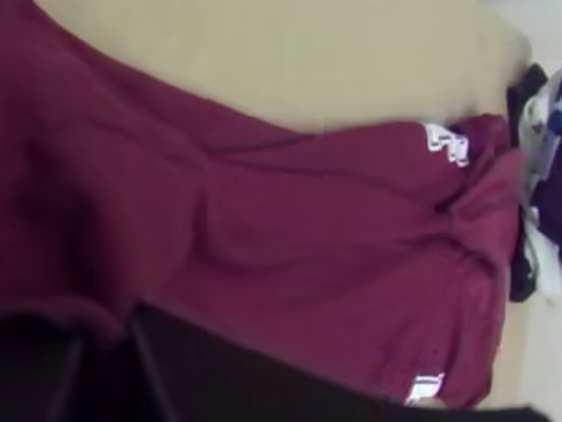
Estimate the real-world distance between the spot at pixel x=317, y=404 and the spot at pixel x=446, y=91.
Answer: 49cm
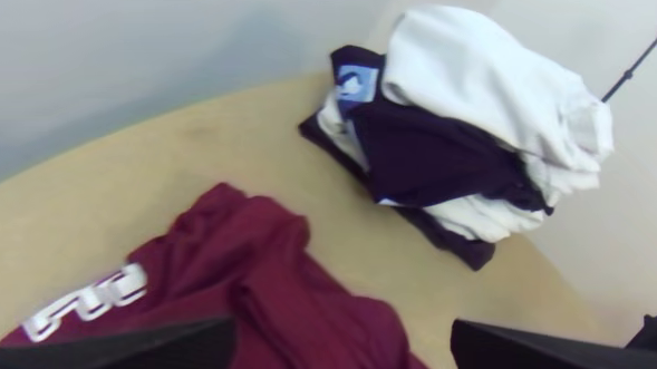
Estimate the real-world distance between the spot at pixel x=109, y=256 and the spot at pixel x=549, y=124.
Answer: 40cm
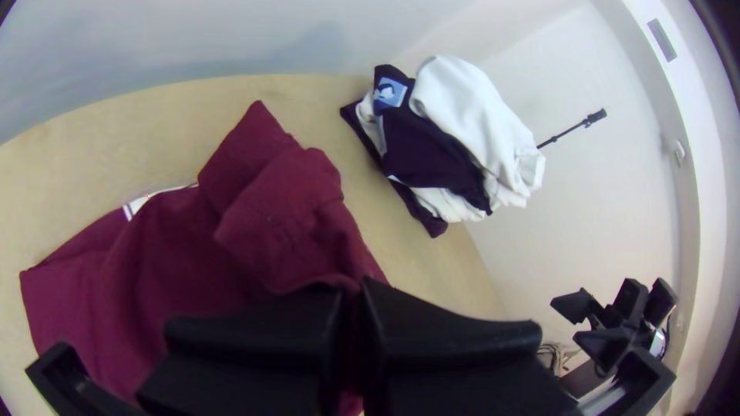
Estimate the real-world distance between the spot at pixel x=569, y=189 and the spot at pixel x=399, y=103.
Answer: 142cm
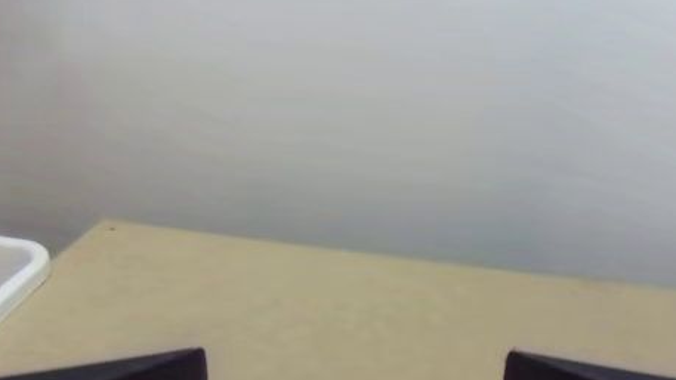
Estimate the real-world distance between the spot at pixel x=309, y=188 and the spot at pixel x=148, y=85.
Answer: 26cm
